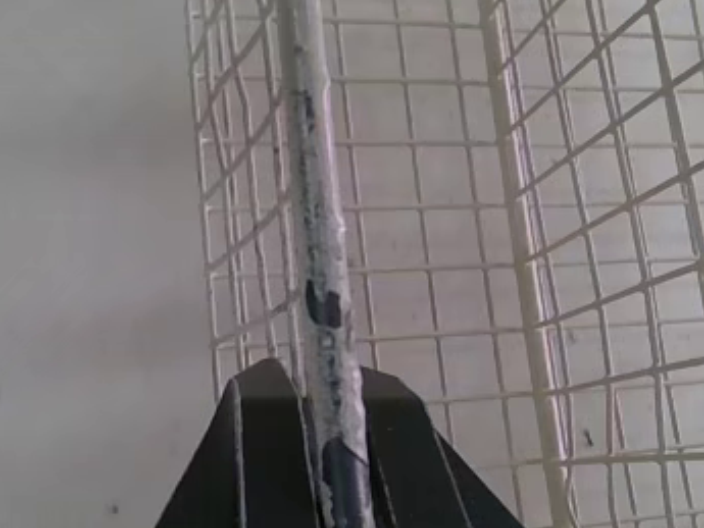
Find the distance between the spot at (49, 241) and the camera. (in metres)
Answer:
Roughly 0.158 m
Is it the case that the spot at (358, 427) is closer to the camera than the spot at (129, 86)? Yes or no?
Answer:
Yes
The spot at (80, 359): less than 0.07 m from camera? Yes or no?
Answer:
No
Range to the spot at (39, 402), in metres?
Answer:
Roughly 0.151 m
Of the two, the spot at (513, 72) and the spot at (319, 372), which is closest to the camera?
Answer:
The spot at (319, 372)
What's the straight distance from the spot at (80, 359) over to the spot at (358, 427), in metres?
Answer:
Roughly 0.102 m
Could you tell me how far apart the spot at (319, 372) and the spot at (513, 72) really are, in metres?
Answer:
Roughly 0.149 m
